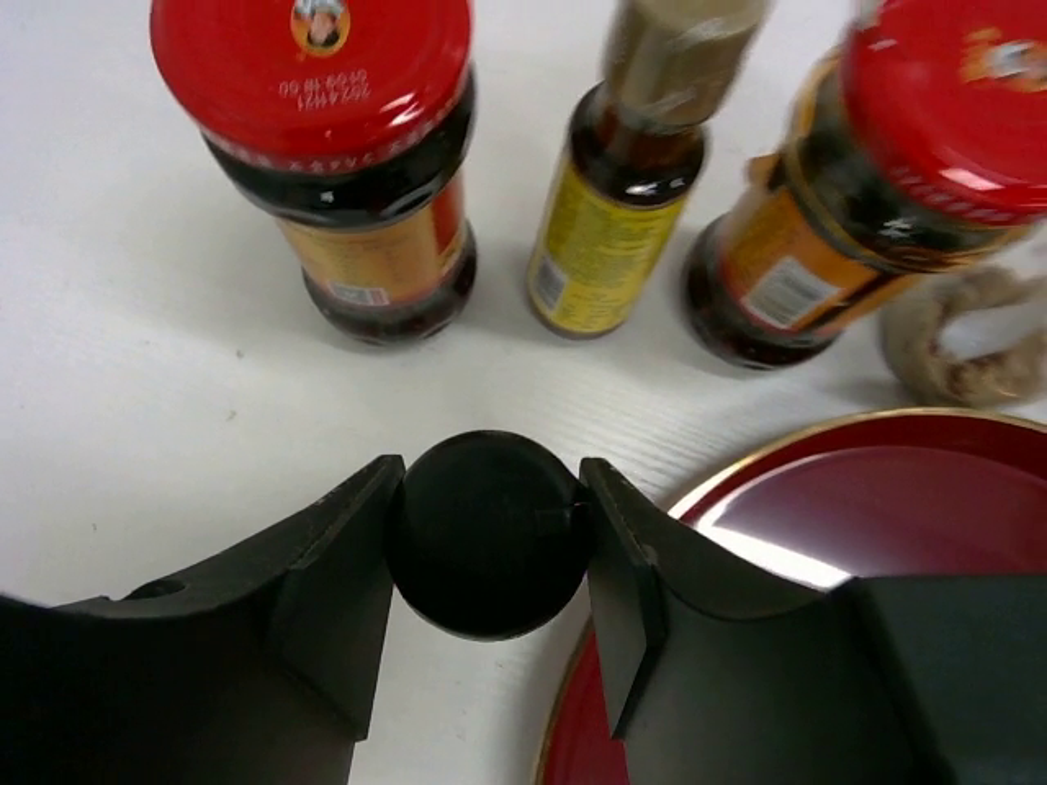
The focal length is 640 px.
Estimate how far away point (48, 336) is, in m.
0.248
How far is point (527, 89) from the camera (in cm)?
28.3
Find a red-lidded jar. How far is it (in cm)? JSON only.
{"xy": [907, 172], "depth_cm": 13.3}
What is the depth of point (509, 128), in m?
0.278
